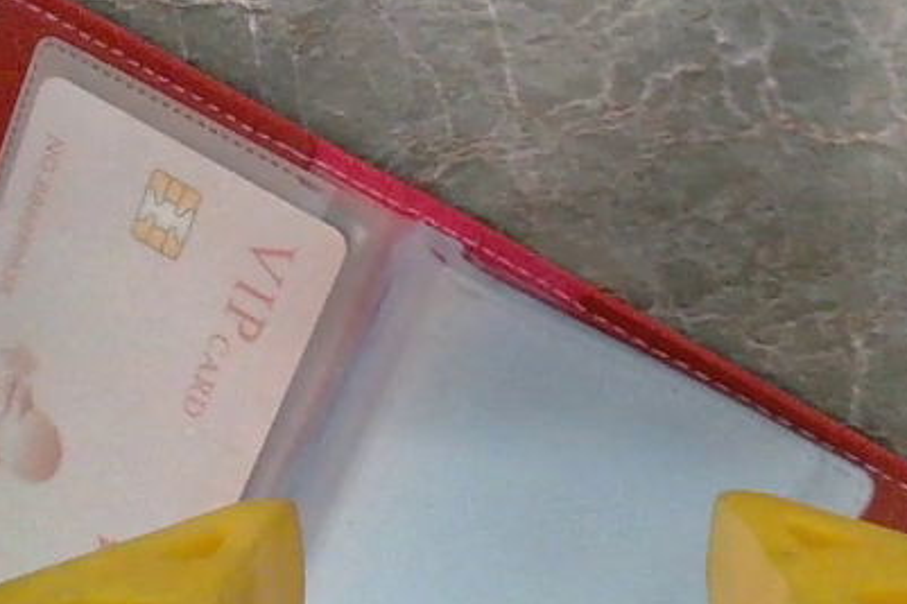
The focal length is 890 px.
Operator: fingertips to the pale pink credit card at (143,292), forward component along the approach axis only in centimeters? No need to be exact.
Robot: ~5cm.
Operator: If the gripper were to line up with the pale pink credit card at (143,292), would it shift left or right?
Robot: Left.
